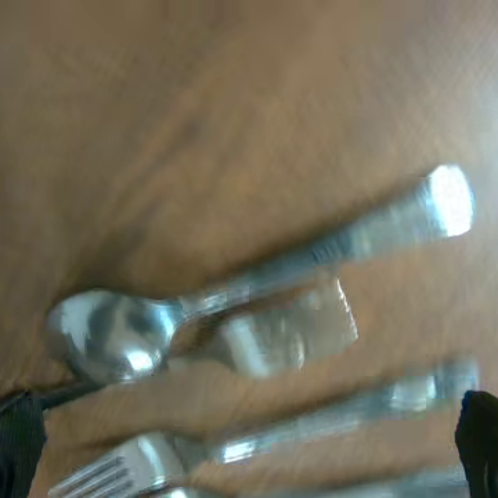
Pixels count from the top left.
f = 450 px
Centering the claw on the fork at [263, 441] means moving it 0.8 cm to the right and 9.4 cm down.
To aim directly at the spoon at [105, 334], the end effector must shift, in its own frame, down.
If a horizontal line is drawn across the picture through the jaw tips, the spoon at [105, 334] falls above it.
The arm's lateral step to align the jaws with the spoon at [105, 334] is 6.2 cm to the left.
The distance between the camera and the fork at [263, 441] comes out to 20.3 cm.
